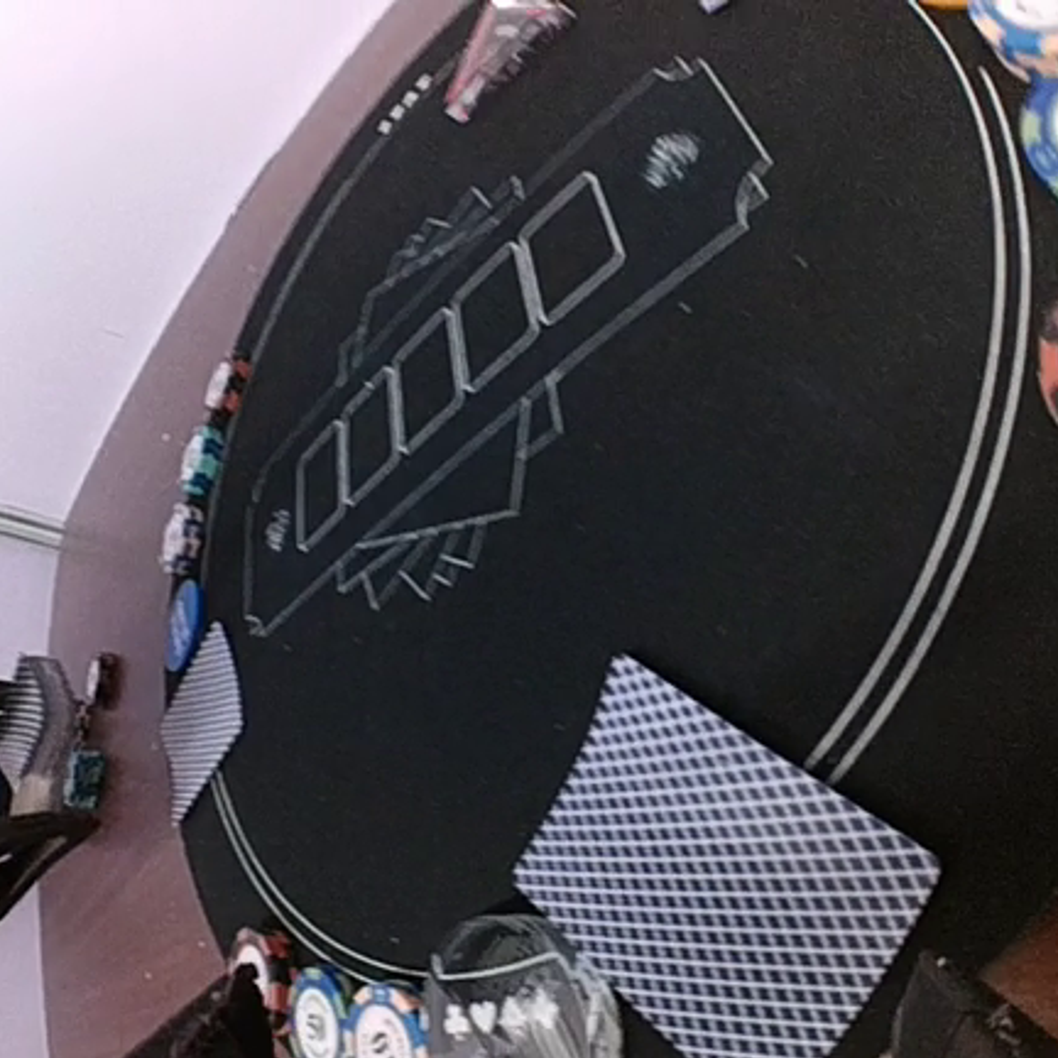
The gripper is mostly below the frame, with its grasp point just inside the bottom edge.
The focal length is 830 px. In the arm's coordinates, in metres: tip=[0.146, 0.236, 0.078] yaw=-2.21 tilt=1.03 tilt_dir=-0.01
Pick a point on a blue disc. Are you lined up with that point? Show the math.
Blue disc: pixel (187, 606)
Where the gripper would land if it went straight down: (833, 968)
Error right in the picture ≈ -0.333 m
Error up in the picture ≈ 0.148 m
Picture right, in the arm's axes = (cos(yaw), sin(yaw)) = (cos(-2.21), sin(-2.21)) = (-0.597, -0.803)
Picture up, in the arm's axes = (-sin(yaw), cos(yaw)) = (0.803, -0.597)
Move = error right × picture right + error up × picture up = -0.333 × (-0.597, -0.803) + 0.148 × (0.803, -0.597) = (0.318, 0.179) m
New position = tip + move = (0.146, 0.236) + (0.318, 0.179) = (0.464, 0.415) m
Length of the move = √(0.318² + 0.179²) = 0.365 m
Lined up (within 0.02 m)? 0.365 ≥ 0.02, so no
